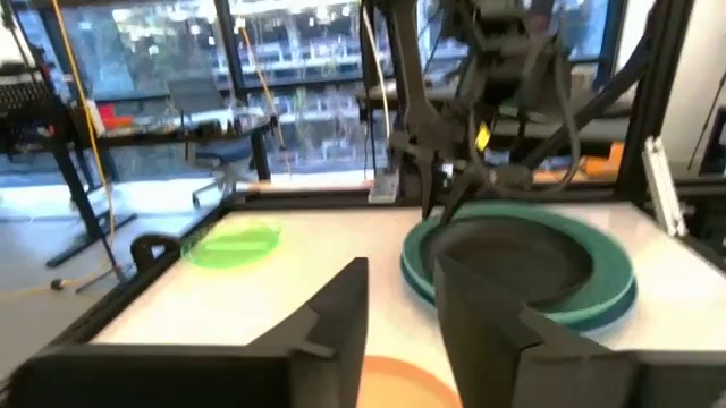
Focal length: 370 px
Camera distance of pixel x=152, y=198, in m?
Answer:
3.1
Pixel x=152, y=198 and pixel x=340, y=154: distance, in m?
Answer:
1.7
Now find how far pixel x=465, y=198 is from pixel x=23, y=175. Use m.
Answer:
4.2
I wonder if pixel x=465, y=198 is further away from the camera than pixel x=626, y=180.
Answer:
nope
farther from camera: pixel x=254, y=187 than pixel x=340, y=154?
Answer:
nope
Report the depth value at pixel x=312, y=27. Use m.
Answer:
2.9
